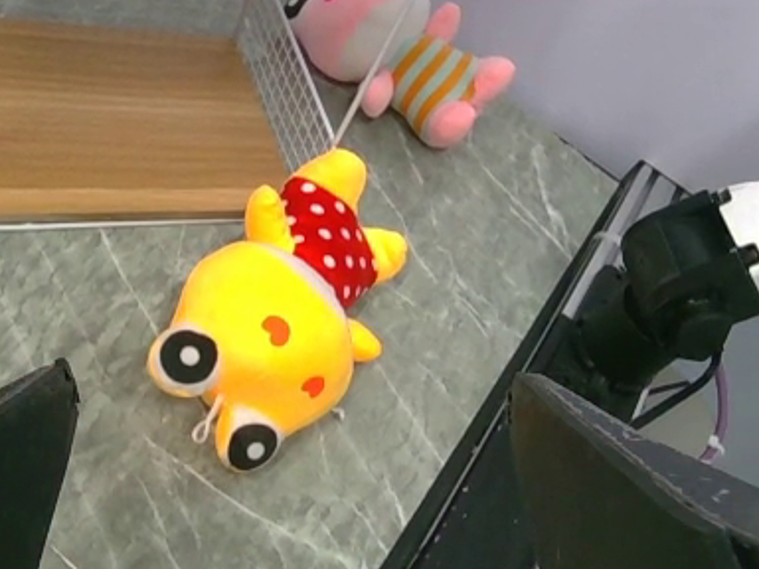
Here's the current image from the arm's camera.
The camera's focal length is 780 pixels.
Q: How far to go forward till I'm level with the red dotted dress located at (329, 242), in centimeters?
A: 24.9 cm.
